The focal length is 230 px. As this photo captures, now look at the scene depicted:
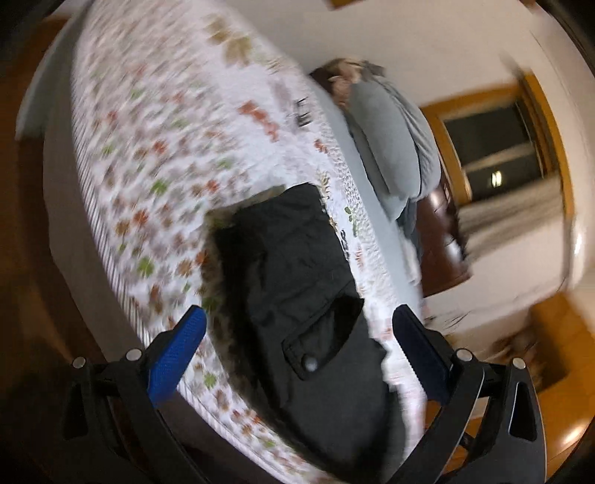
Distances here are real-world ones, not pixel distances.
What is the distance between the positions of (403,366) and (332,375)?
66.2cm

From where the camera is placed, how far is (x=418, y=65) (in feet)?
4.651

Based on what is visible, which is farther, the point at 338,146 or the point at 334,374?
the point at 338,146

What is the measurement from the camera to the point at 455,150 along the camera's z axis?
5.581 feet

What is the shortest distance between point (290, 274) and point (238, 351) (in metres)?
0.082

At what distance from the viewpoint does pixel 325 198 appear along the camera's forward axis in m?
0.483

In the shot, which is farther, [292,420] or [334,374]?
[334,374]

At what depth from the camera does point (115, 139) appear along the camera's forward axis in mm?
122

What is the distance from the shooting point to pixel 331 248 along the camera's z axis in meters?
0.259

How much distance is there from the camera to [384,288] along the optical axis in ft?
2.513

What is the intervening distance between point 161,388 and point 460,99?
2.587 metres

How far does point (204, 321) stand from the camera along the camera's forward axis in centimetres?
9.9

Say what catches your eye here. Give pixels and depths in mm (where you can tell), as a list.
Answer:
- flowered quilt (156, 156): 148 mm
- button (310, 363): 193 mm
- dark window (498, 148)

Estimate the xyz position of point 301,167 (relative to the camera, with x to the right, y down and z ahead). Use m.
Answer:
(0.005, -0.135, 0.387)

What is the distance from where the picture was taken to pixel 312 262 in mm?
225

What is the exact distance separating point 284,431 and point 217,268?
0.179 m

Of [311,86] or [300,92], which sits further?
[311,86]

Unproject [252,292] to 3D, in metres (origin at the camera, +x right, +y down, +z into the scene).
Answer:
(-0.034, 0.035, 0.163)
